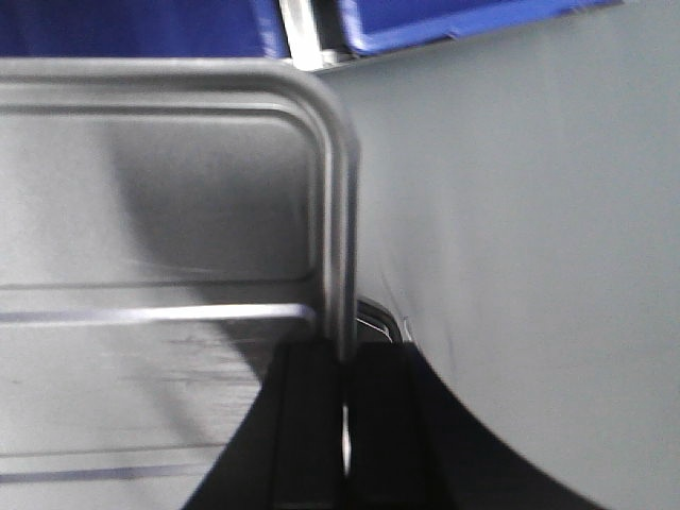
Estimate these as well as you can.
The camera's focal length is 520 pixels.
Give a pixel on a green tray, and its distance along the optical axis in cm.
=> I can't find the green tray in this picture.
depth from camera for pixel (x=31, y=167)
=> The camera is 11.2 cm from pixel (x=31, y=167).
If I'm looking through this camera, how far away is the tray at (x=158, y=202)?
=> Looks like 11.5 cm.
